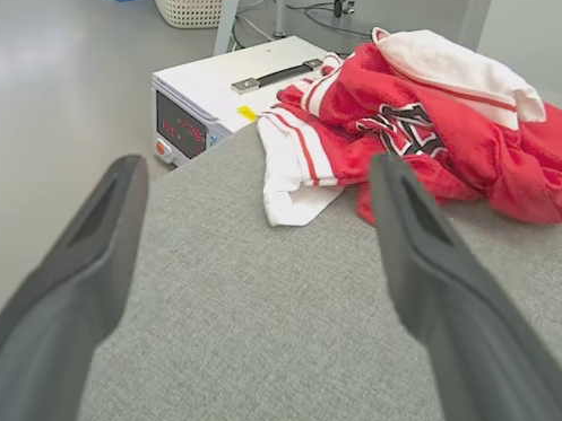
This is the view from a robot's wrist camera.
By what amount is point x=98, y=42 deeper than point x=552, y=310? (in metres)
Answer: 1.080m.
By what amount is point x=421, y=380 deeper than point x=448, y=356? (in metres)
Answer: 0.183m.
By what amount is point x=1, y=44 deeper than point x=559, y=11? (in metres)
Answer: 0.620m.
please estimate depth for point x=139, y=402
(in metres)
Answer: 0.254m.
